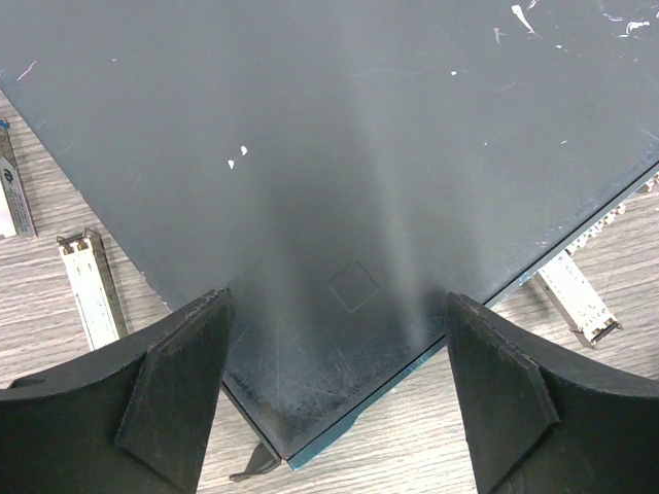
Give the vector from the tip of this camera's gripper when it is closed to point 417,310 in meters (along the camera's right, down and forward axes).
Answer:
(0.027, 0.003, 0.003)

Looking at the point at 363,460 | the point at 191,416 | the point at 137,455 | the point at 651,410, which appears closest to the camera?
the point at 651,410

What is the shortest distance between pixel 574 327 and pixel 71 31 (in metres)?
0.214

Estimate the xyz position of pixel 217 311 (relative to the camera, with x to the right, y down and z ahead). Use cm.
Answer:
(-3.4, 1.9, 13.5)

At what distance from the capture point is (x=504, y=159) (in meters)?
0.155

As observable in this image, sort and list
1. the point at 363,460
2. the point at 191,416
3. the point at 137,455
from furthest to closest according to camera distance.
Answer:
the point at 363,460
the point at 191,416
the point at 137,455

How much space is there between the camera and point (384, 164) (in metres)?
0.156

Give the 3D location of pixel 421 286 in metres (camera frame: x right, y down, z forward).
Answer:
(0.032, 0.014, 0.152)

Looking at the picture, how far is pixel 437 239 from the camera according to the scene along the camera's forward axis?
6.04 inches

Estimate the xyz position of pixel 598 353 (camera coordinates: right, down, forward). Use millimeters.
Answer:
(119, 47, 191)

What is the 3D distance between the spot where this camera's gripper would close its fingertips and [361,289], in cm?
1.0

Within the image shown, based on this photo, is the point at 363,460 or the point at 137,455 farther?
the point at 363,460

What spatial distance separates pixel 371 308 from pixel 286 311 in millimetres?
29

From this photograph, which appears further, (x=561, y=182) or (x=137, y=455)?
(x=561, y=182)

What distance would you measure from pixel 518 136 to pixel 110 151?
14.4cm

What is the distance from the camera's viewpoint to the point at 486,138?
156 mm

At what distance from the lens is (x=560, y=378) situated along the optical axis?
75mm

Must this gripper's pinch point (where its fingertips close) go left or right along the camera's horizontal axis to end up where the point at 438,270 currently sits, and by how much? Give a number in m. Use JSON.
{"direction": "right", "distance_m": 0.035}

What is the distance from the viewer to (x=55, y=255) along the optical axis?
200 millimetres

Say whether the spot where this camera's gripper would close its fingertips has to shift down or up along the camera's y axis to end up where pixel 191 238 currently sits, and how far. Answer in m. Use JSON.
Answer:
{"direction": "up", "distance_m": 0.022}

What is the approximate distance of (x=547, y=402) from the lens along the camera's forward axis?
0.245 feet

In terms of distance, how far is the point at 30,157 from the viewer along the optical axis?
0.667 ft

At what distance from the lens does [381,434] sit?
191 mm

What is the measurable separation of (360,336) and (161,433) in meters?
0.074

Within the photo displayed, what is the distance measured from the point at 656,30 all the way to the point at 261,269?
0.167 meters

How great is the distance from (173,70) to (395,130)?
8.2 centimetres

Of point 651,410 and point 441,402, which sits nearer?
point 651,410
